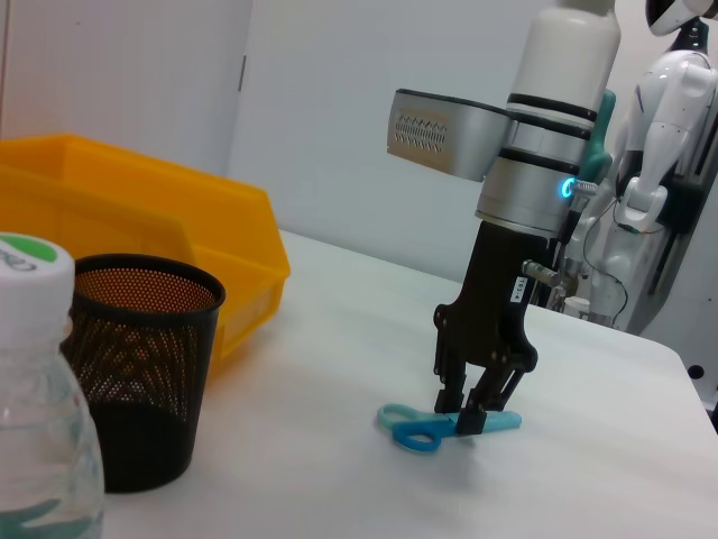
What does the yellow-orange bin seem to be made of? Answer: Plastic
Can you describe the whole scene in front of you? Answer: A robot arm with a black gripper reaches down to a pair of blue and teal scissors on a white table. On the left are a clear bottle with a white cap, a black cup and a yellow-orange bin. Part of another white robot arm can be seen at the right, and the background is mostly pale wall.
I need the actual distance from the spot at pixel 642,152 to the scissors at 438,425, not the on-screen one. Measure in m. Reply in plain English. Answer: I'd say 1.670 m.
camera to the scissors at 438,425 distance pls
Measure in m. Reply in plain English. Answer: Close to 0.480 m.
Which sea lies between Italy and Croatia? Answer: The Adriatic Sea lies between Italy and Croatia.
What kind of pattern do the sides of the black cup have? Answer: A fine mesh of small holes
